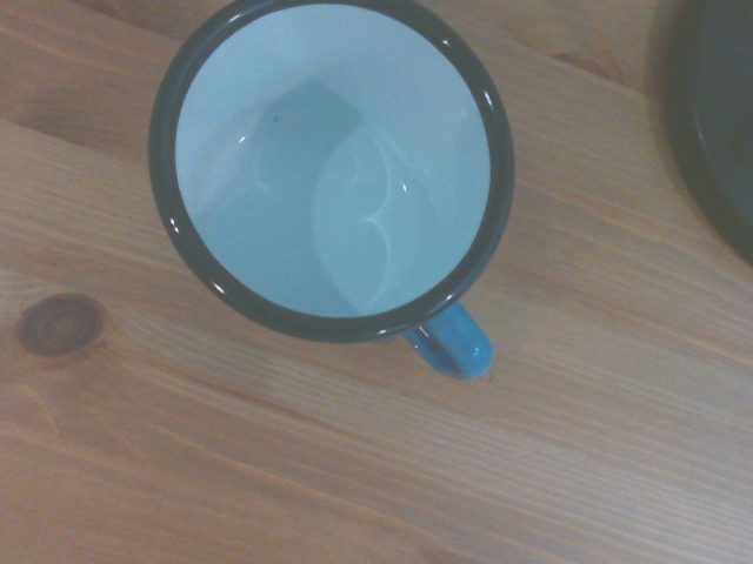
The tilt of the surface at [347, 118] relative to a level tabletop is 12°.
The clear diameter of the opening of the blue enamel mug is 3.3in.
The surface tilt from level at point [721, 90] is 4°.
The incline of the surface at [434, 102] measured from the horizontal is 88°.
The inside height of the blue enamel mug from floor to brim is 3.1in.
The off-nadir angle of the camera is 11°.
